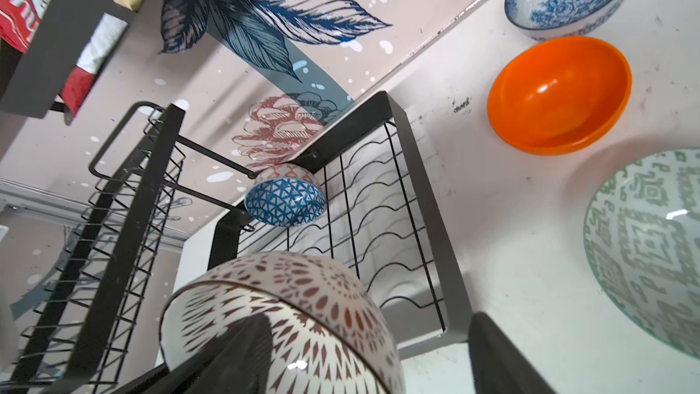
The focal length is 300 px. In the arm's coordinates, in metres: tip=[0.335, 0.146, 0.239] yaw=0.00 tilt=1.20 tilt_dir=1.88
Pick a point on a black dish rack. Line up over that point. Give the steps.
Black dish rack: at (426, 194)
Spot straight below the gripper: (545, 367)
Gap right in the picture ≈ -0.058 m
Gap up in the picture ≈ 0.139 m
Picture right, in the arm's axes = (cos(yaw), sin(yaw)) = (cos(0.00), sin(0.00)) = (1.000, 0.000)
Picture up, in the arm's axes = (-sin(yaw), cos(yaw)) = (0.000, 1.000)
Move = gap right × picture right + gap up × picture up = -0.058 × (1.000, 0.000) + 0.139 × (0.000, 1.000) = (-0.058, 0.139) m
Goal = tip + move = (0.335, 0.146) + (-0.058, 0.139) = (0.277, 0.285) m
Distance to move = √((-0.058)² + 0.139²) = 0.151 m
Lined up already (within 0.02 m)? 0.151 ≥ 0.02, so no
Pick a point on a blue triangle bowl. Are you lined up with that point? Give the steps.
Blue triangle bowl: at (285, 200)
Spot straight below the gripper: (545, 367)
Gap right in the picture ≈ -0.295 m
Gap up in the picture ≈ 0.205 m
Picture right, in the arm's axes = (cos(yaw), sin(yaw)) = (cos(0.00), sin(0.00)) = (1.000, 0.000)
Picture up, in the arm's axes = (-sin(yaw), cos(yaw)) = (0.000, 1.000)
Move = gap right × picture right + gap up × picture up = -0.295 × (1.000, 0.000) + 0.205 × (0.000, 1.000) = (-0.295, 0.205) m
Goal = tip + move = (0.335, 0.146) + (-0.295, 0.205) = (0.040, 0.351) m
Distance to move = √((-0.295)² + 0.205²) = 0.359 m
Lined up (within 0.02 m)? 0.359 ≥ 0.02, so no
